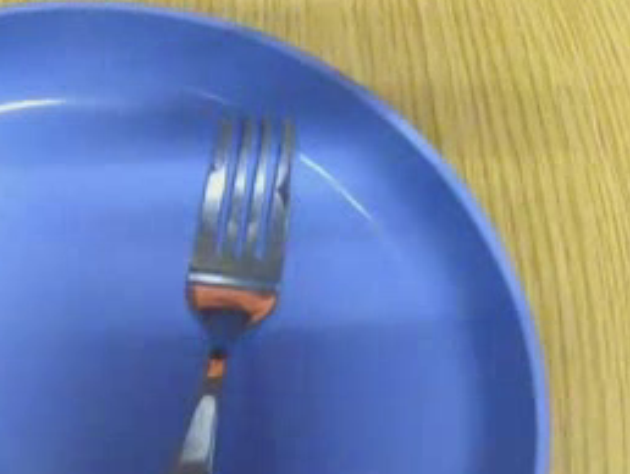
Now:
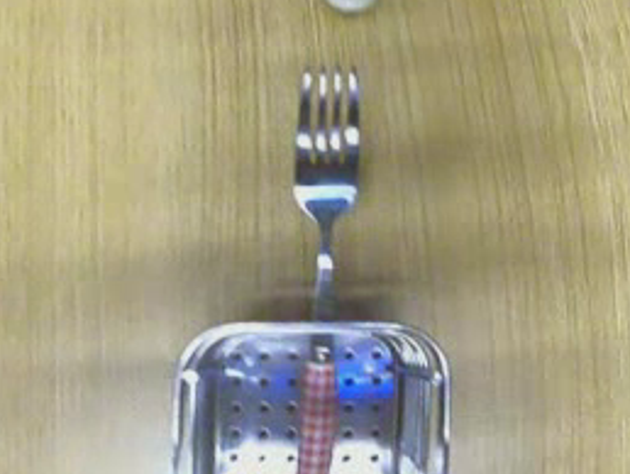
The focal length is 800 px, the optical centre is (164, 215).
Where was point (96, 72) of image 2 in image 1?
out of view
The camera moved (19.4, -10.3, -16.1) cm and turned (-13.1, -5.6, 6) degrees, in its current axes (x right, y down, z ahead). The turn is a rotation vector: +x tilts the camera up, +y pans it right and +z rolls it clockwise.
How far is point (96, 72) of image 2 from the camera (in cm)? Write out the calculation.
Match in image 1: out of view, so can't triangulate
Estimated depth ≈ 34.5 cm
